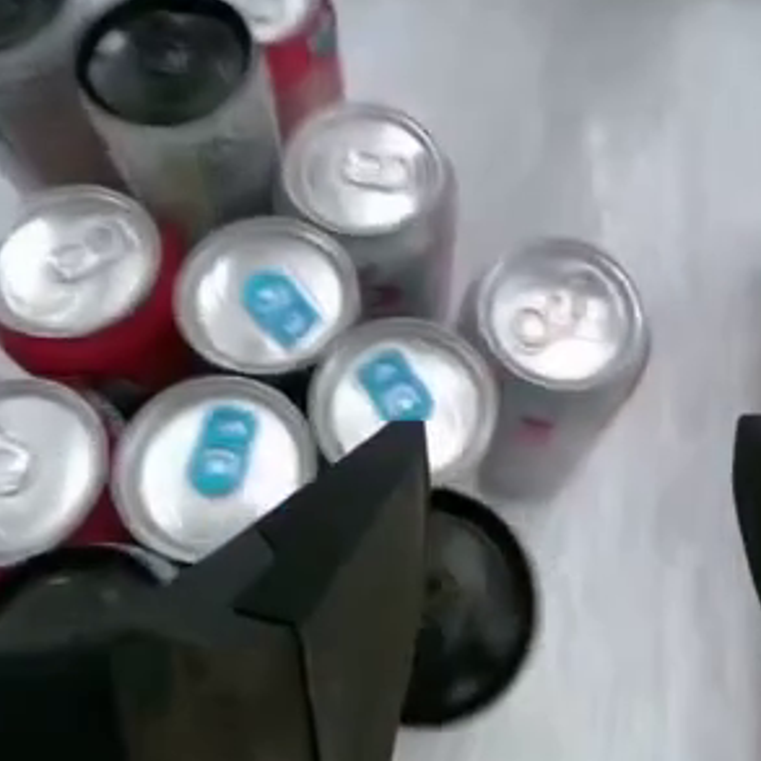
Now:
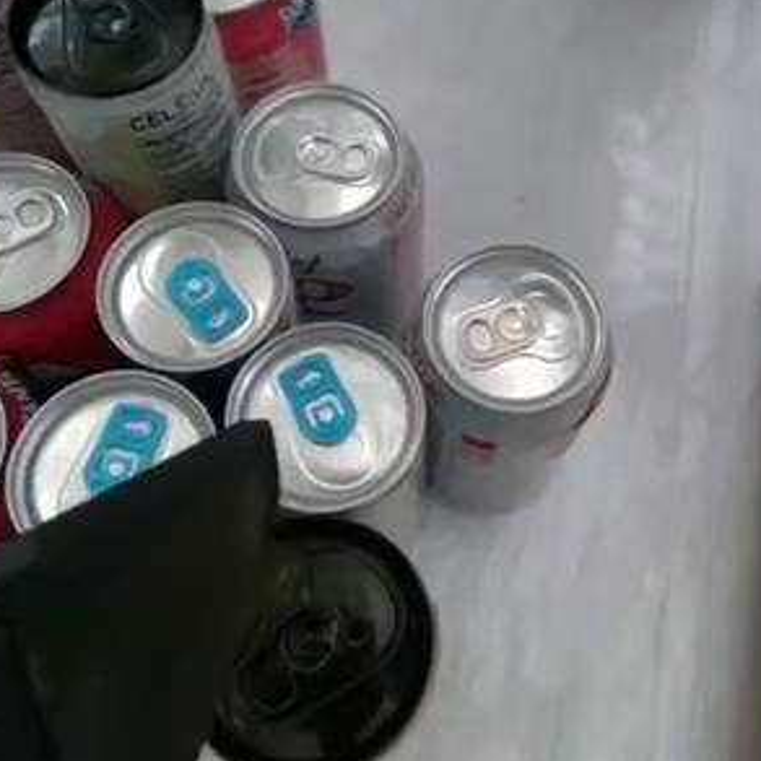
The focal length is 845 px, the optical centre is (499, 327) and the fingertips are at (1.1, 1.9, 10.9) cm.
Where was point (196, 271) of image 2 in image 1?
[267, 282]
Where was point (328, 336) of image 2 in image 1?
[397, 332]
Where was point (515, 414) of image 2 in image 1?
[571, 392]
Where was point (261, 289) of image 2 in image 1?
[329, 294]
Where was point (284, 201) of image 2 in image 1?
[336, 213]
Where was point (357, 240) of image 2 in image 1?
[405, 243]
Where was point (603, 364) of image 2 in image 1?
[643, 343]
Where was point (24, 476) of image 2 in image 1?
[132, 481]
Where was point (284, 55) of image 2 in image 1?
[313, 78]
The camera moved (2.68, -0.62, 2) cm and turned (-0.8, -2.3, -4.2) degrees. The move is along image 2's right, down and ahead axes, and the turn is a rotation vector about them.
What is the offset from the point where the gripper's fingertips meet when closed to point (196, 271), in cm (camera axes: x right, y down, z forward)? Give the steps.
Match in image 1: (267, 282)
Lens distortion: small
With the camera's turn undone = (267, 282) rotated by (0.8, 2.3, 4.2) degrees = (307, 255)
Parallax in x = 307 − 196 = 111 px
Pixels from centre = 307 − 499 = -192 px
Depth = (focal length × move right − pixels from centre × move ahead) / parallax = (845 × 2.68 − (-192) × 2) / 111 = (2264.6 − (-384)) / 111 = 2648.6 / 111 = 23.9 cm
Right of the camera = (x − centre x) × depth / focal length = (196 − 499) × 23.9 / 845 = -8.6 cm
Down from the camera = (y − centre y) × depth / focal length = (271 − 327) × 23.9 / 845 = -1.6 cm
From the fingertips = (right, down, depth) − fingertips = (-8.6, -1.6, 23.9) − (1.1, 1.9, 10.9) = (-9.7, -3.5, 13.0) cm
Between the fingers? no
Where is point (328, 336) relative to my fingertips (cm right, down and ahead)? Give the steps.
Match in image 1: (397, 332)
Lens distortion: small
With the camera's turn undone = (397, 332) rotated by (0.8, 2.3, 4.2) degrees = (432, 314)
Parallax in x = 432 − 328 = 104 px
Pixels from centre = 432 − 499 = -67 px
Depth = (focal length × move right − pixels from centre × move ahead) / parallax = (845 × 2.68 − (-67) × 2) / 104 = (2264.6 − (-134)) / 104 = 2398.6 / 104 = 23.1 cm
Right of the camera = (x − centre x) × depth / focal length = (328 − 499) × 23.1 / 845 = -4.7 cm
Down from the camera = (y − centre y) × depth / focal length = (336 − 327) × 23.1 / 845 = 0.2 cm
From the fingertips = (right, down, depth) − fingertips = (-4.7, 0.2, 23.1) − (1.1, 1.9, 10.9) = (-5.8, -1.7, 12.2) cm
Between the fingers? no
